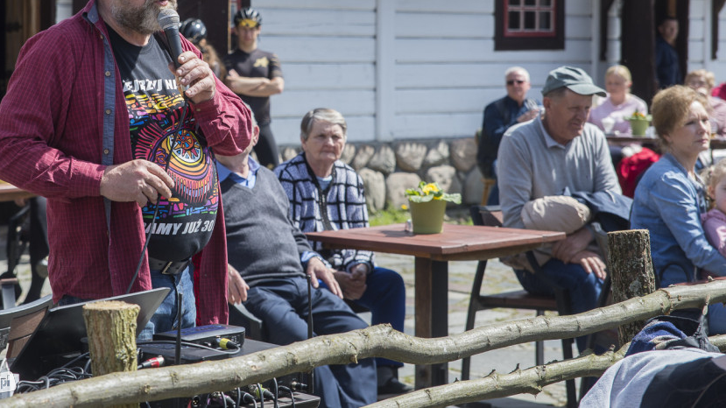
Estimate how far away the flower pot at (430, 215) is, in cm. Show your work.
Edge pixels: (409, 205), (446, 205)
Real size ≈ 17.6 cm
Size in the image = 446 - 409 = 37 px
Focal length ≈ 2070 px
Distance from the camera = focal length · real size / size in the image = 2070 · 17.6 / 37 = 984.6 cm
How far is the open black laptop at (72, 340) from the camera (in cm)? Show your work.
Edge pixels: (12, 363), (169, 292)
Real size ≈ 42.0 cm
Size in the image = √((169 - 12)² + (363 - 292)²) = 172 px
Distance from the camera = focal length · real size / size in the image = 2070 · 42.0 / 172 = 505.5 cm
